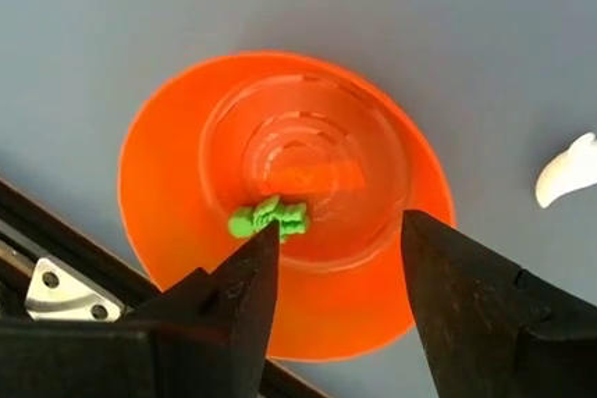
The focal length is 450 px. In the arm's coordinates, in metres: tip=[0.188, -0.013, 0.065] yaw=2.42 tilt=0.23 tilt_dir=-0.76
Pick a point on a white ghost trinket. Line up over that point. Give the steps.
White ghost trinket: at (582, 169)
Spot straight below the gripper: (357, 140)
Error right in the image ≈ 0.079 m
Error up in the image ≈ -0.002 m
Image right, in the arm's axes = (cos(yaw), sin(yaw)) = (cos(2.42), sin(2.42)) = (-0.751, 0.661)
Image up, in the arm's axes = (-sin(yaw), cos(yaw)) = (-0.661, -0.751)
Move = error right * image right + error up * image up = 0.079 * (-0.751, 0.661) + (-0.002) * (-0.661, -0.751) = (-0.058, 0.054) m
Goal = tip + move = (0.188, -0.013) + (-0.058, 0.054) = (0.130, 0.041) m
Distance to move = sqrt((-0.058)^2 + 0.054^2) = 0.079 m
Lined up before moving (within 0.02 m)? 0.079 >= 0.02, so no
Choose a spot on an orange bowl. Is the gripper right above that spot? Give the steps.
Orange bowl: at (266, 124)
Spot straight below the gripper: (357, 140)
Error right in the image ≈ -0.038 m
Error up in the image ≈ 0.004 m
Image right, in the arm's axes = (cos(yaw), sin(yaw)) = (cos(2.42), sin(2.42)) = (-0.751, 0.661)
Image up, in the arm's axes = (-sin(yaw), cos(yaw)) = (-0.661, -0.751)
Move = error right * image right + error up * image up = -0.038 * (-0.751, 0.661) + 0.004 * (-0.661, -0.751) = (0.026, -0.028) m
Goal = tip + move = (0.188, -0.013) + (0.026, -0.028) = (0.214, -0.041) m
Distance to move = sqrt(0.026^2 + (-0.028)^2) = 0.038 m
Lined up (within 0.02 m)? 0.038 >= 0.02, so no
